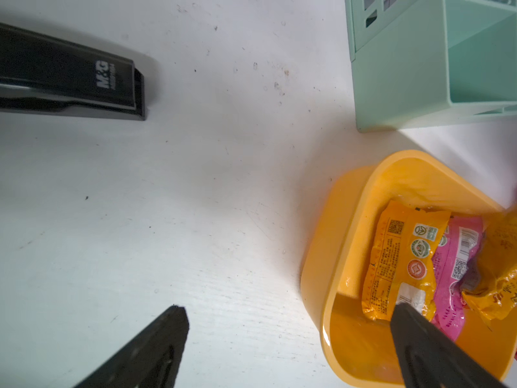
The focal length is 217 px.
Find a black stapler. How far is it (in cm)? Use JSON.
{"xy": [61, 77], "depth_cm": 10.8}
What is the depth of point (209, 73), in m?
0.165
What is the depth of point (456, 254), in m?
0.200
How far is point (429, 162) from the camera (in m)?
0.163
